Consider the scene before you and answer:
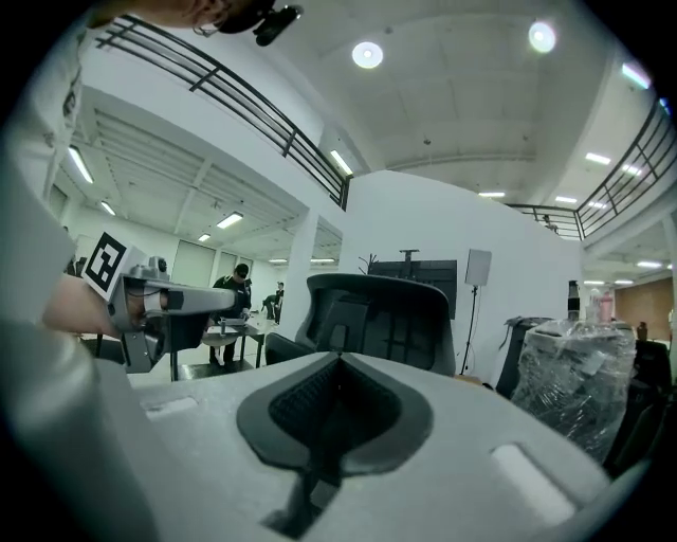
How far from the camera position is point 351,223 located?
2.87 metres

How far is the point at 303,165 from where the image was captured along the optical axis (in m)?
2.27

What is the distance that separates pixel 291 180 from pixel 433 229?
6.770 feet

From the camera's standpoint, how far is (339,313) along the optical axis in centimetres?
23.6

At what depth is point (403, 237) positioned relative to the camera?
2.26m

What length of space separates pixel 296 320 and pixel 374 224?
1.93 meters

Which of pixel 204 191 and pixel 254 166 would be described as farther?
pixel 204 191

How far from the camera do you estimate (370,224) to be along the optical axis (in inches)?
103.79

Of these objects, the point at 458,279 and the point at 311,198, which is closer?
the point at 458,279

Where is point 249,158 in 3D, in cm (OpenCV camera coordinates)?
(-100.9, -123.3, 140.7)

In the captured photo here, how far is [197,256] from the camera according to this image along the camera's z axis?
471.3cm

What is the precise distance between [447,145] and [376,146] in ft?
8.01

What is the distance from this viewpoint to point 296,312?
2117 millimetres

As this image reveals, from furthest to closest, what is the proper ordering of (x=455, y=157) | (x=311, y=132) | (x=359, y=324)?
(x=455, y=157), (x=311, y=132), (x=359, y=324)

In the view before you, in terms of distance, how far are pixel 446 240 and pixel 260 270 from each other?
625.2cm

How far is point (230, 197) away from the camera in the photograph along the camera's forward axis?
7.706 feet

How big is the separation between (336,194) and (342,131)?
5.931ft

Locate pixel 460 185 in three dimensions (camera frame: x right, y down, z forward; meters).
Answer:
(4.895, -3.440, 5.164)

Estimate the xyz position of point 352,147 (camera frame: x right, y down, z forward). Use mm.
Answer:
(319, -3223, 3599)

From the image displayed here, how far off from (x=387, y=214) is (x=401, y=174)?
906mm

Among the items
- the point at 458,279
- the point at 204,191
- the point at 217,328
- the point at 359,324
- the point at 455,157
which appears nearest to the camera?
the point at 359,324

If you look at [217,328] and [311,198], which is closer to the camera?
[217,328]

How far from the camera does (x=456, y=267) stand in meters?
1.64
